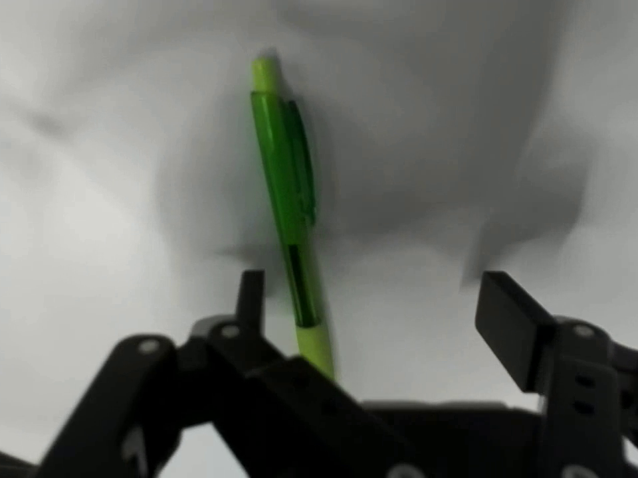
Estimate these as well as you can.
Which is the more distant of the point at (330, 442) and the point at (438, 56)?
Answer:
the point at (438, 56)
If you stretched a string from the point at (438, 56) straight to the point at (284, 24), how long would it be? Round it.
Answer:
about 2 in
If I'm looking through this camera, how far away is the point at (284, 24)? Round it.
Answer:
about 6 in
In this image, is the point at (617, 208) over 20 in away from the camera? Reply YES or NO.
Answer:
NO
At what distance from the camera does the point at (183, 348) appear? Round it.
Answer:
about 5 in
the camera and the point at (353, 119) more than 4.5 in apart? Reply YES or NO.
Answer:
YES
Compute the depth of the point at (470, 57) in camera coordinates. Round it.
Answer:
about 6 in
